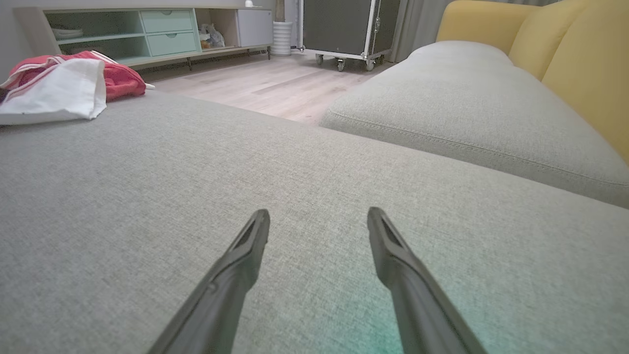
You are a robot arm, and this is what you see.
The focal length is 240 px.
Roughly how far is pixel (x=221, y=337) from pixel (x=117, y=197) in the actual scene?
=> 6.1 inches
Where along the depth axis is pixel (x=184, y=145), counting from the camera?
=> 9.0 inches
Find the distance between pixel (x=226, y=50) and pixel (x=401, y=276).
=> 108.5 inches
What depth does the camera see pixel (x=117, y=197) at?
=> 6.4 inches
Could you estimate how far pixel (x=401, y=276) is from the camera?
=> 2.9 inches
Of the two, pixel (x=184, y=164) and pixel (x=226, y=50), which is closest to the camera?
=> pixel (x=184, y=164)
